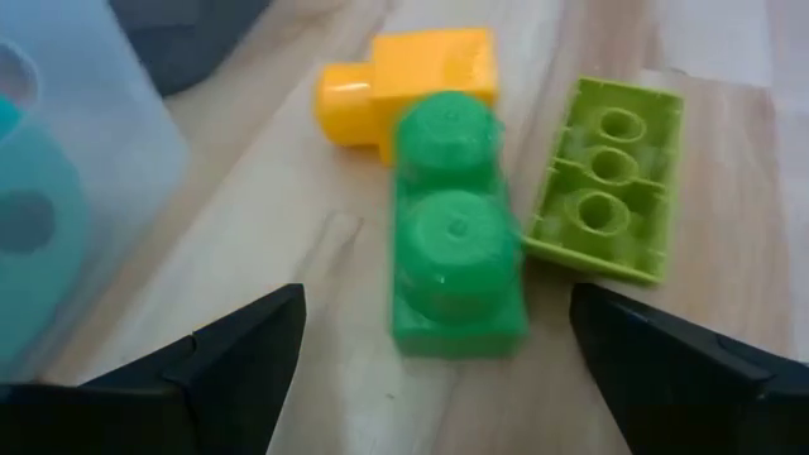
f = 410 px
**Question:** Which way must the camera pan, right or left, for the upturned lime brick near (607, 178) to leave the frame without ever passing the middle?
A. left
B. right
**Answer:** A

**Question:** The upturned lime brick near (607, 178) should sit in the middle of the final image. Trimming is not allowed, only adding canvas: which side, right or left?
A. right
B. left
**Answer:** A

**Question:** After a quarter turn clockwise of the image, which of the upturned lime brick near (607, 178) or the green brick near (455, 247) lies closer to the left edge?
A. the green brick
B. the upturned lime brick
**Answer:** A

